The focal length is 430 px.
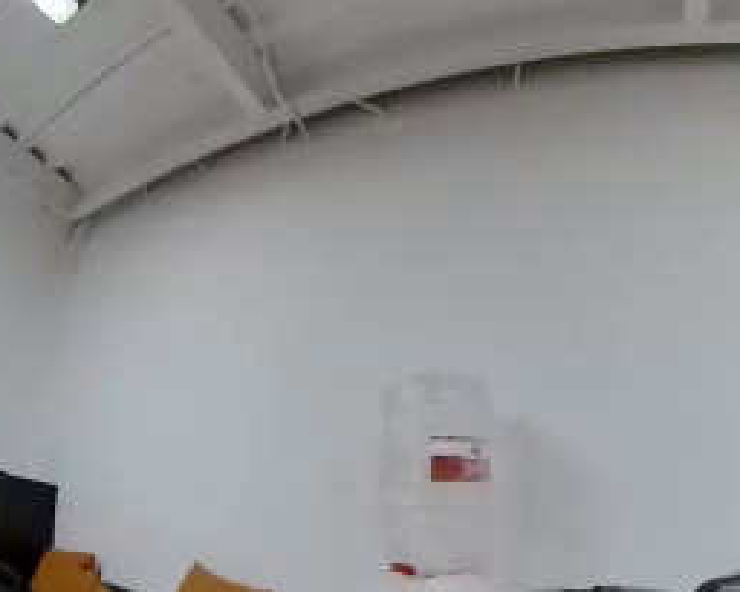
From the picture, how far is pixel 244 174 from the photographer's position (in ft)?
8.355

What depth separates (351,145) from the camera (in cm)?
217.1

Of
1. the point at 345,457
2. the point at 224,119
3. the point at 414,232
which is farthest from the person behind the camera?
the point at 224,119

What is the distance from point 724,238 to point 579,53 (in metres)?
1.060

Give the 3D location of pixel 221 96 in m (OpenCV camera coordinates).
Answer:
(-0.852, -1.055, 2.510)

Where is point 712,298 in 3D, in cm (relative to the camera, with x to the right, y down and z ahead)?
(95.1, -2.3, 98.6)

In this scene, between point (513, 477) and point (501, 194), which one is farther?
point (501, 194)

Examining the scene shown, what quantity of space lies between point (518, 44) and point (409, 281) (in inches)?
43.22

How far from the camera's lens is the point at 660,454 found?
0.888 meters

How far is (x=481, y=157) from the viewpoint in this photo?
1710 millimetres

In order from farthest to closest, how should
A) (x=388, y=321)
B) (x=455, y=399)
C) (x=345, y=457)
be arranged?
(x=388, y=321) > (x=345, y=457) > (x=455, y=399)

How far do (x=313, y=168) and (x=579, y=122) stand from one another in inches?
48.70

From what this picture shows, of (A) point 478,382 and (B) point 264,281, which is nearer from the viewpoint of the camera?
(A) point 478,382

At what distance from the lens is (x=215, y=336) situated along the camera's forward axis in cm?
202.7

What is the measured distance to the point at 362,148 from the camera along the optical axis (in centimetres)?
211.1

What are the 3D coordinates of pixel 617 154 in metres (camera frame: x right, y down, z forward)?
(0.837, -0.555, 1.400)

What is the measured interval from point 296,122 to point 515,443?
6.301 ft

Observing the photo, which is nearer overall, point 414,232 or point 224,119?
point 414,232

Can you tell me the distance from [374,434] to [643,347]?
865 mm

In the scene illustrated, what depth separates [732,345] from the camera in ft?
2.946

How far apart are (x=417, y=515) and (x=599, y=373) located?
625 millimetres

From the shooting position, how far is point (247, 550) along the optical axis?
4.817 feet

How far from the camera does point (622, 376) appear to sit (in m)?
1.036
